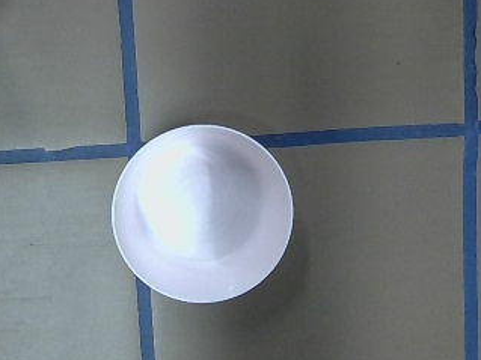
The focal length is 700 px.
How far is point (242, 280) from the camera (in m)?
0.471
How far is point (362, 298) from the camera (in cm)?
50.9
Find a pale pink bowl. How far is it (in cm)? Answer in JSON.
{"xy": [202, 213], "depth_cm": 49.8}
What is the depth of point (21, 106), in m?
0.491
